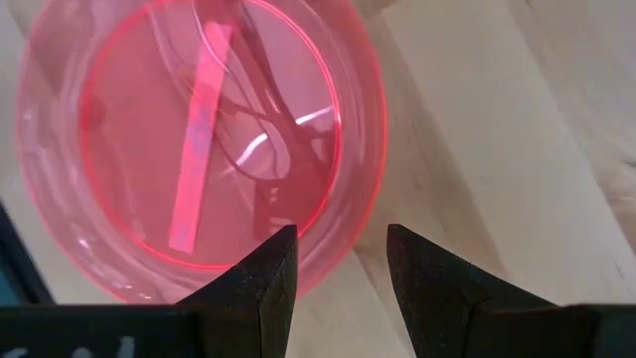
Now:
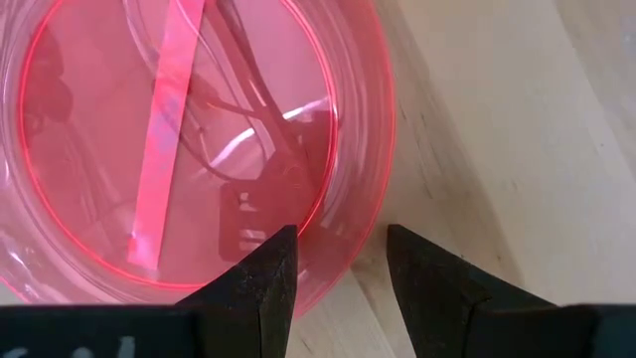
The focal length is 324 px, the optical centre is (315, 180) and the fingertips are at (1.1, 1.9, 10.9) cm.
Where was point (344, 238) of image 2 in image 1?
[347, 225]
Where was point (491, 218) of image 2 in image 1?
[473, 210]
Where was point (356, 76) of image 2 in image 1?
[353, 86]
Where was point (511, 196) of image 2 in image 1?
[489, 190]
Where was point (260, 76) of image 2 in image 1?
[276, 87]
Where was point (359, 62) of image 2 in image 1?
[357, 76]
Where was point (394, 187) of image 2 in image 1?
[389, 183]
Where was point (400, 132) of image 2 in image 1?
[392, 134]
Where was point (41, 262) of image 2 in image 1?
[102, 246]
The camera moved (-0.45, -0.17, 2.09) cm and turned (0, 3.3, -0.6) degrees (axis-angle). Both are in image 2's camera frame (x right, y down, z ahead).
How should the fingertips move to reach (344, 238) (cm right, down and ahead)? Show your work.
In image 1: (347, 225)
Lens distortion: small
Corrected for the turn = (347, 225) rotated by (0, -3.3, 0.6) degrees = (328, 225)
Parallax in x = 328 - 344 = -16 px
Pixels from centre = 328 - 315 = 13 px
Depth = (focal length * move right - pixels from centre * move ahead) / parallax = (324 * (-0.45) - 13 * 2.09) / (-16) = (-145.8 - 27.17) / (-16) = -172.97 / (-16) = 10.8 cm
Right of the camera = (x - centre x) * depth / focal length = (344 - 315) * 10.8 / 324 = 1.0 cm
Down from the camera = (y - centre y) * depth / focal length = (238 - 180) * 10.8 / 324 = 1.9 cm
From the fingertips = (right, down, depth) - fingertips = (1.0, 1.9, 10.8) - (1.1, 1.9, 10.9) = (-0.1, 0.0, -0.1) cm
Would closing now pinch that exact spot? yes
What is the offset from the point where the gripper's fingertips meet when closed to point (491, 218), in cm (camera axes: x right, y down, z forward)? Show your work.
In image 1: (473, 210)
Lens distortion: small
Corrected for the turn = (473, 210) rotated by (0, -3.3, 0.6) degrees = (450, 211)
Parallax in x = 450 - 491 = -41 px
Pixels from centre = 450 - 315 = 135 px
Depth = (focal length * move right - pixels from centre * move ahead) / parallax = (324 * (-0.45) - 135 * 2.09) / (-41) = (-145.8 - 282.15) / (-41) = -427.95 / (-41) = 10.4 cm
Right of the camera = (x - centre x) * depth / focal length = (491 - 315) * 10.4 / 324 = 5.6 cm
Down from the camera = (y - centre y) * depth / focal length = (218 - 180) * 10.4 / 324 = 1.2 cm
From the fingertips = (right, down, depth) - fingertips = (5.6, 1.2, 10.4) - (1.1, 1.9, 10.9) = (4.5, -0.7, -0.5) cm
Would closing now pinch that exact spot? maybe
